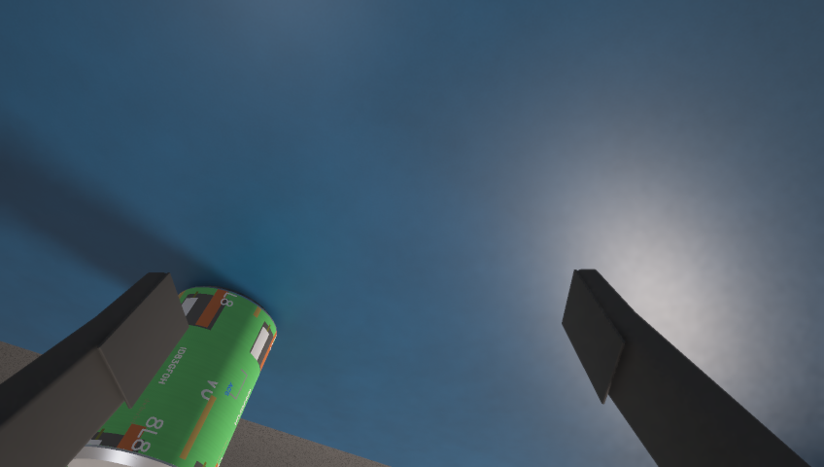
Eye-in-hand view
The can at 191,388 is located 0.17 meters from the end effector's fingertips.
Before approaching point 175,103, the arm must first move 0.10 meters left and 0.04 meters up.
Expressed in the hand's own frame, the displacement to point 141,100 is 0.11 meters left, 0.04 meters up and 0.10 meters forward.
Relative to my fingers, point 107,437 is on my left.
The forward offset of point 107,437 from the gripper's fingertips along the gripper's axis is 0.03 meters.
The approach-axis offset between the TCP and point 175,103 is 0.10 meters.
